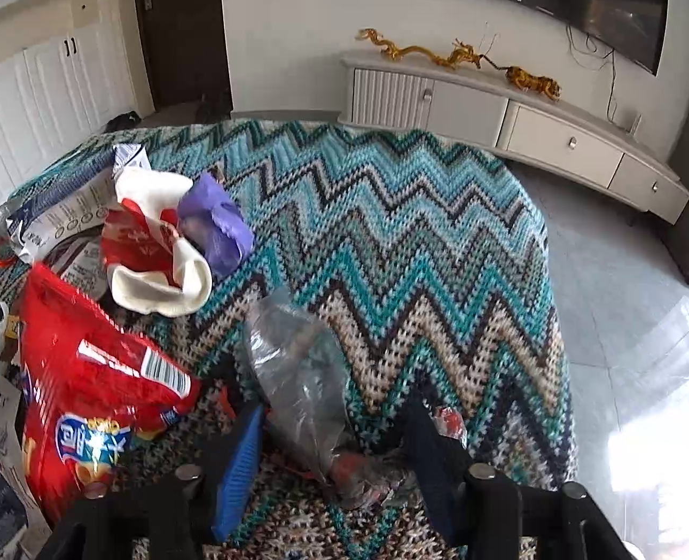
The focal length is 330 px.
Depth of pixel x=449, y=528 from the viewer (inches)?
Looks like 2.3 in.
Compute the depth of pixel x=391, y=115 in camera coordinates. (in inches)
Somewhere near 45.2 in.
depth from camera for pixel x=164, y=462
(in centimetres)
I'd say 10.3 cm.
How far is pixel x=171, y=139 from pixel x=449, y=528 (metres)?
Close to 0.400 m.
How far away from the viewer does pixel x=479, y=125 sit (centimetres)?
I'd say 111.3 cm.
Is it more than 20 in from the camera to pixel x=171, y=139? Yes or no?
No.
